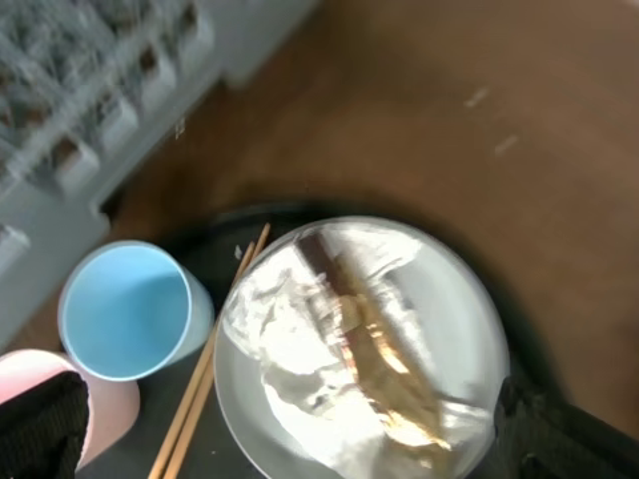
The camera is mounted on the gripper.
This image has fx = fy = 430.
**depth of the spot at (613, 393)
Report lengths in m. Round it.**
0.29 m, roughly.

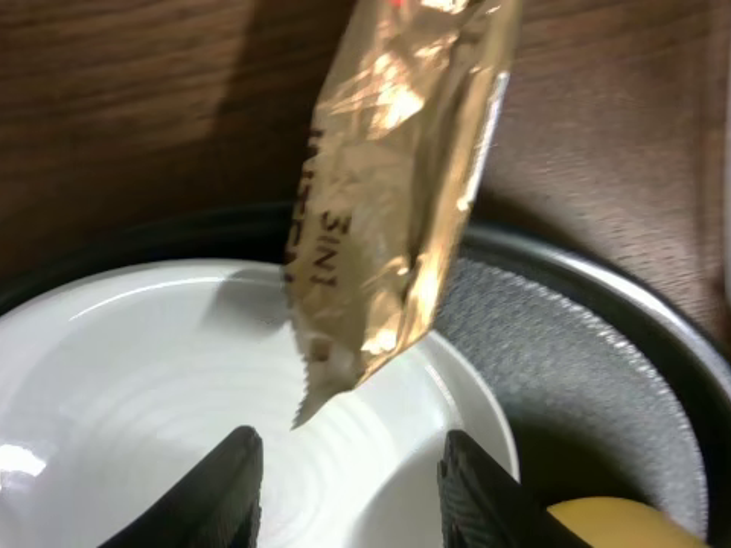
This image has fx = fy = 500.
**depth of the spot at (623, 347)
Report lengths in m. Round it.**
0.17 m, roughly.

